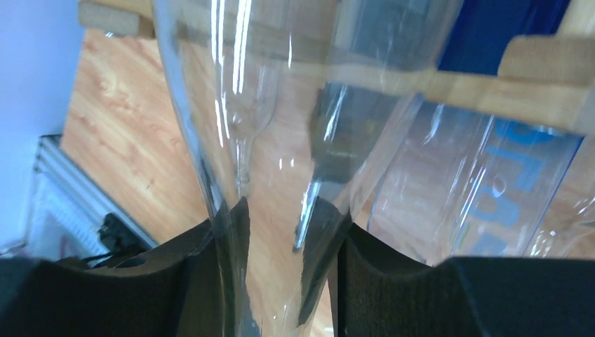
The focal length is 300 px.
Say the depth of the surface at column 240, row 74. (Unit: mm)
191
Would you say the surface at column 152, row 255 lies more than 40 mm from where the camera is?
yes
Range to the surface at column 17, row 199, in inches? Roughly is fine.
24
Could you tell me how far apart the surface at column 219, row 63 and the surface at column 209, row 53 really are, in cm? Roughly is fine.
1
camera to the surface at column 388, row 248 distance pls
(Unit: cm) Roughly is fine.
8
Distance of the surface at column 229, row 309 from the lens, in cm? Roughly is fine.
12
